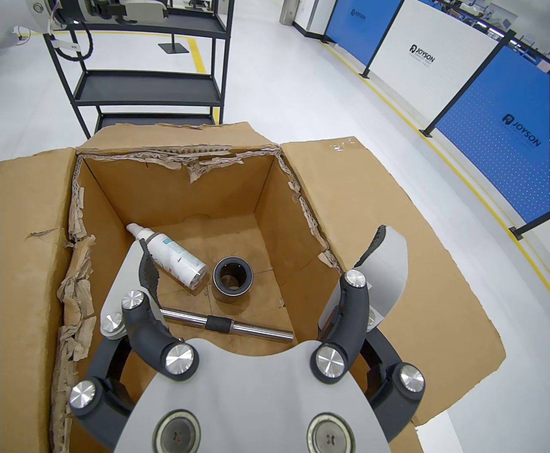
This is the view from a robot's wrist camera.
spatial distance the surface at (402, 53) to the surface at (450, 188): 1.83 m
the surface at (455, 30) z-depth: 1.77 m
the surface at (479, 322) depth value: 0.17 m
the surface at (314, 168) camera range: 0.25 m
